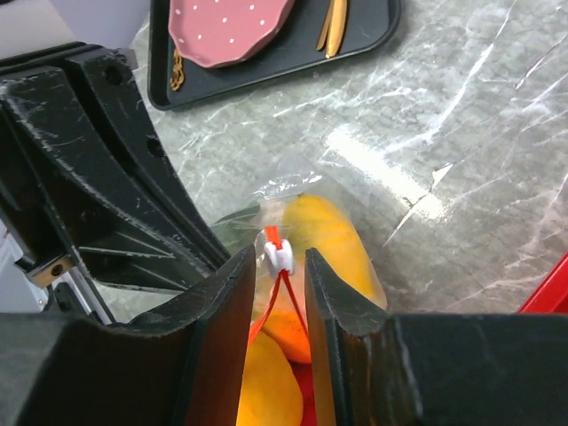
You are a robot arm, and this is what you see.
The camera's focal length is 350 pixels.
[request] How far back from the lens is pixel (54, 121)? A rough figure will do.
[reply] Around 12 cm.
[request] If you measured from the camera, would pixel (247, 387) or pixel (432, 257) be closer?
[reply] Pixel (247, 387).
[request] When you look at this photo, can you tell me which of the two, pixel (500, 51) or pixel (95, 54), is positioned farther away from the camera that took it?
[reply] Pixel (500, 51).
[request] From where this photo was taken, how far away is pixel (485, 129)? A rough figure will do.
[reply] Around 31 cm.
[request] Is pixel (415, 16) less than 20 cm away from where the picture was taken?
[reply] No.
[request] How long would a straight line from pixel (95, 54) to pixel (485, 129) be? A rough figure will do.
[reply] Around 30 cm.
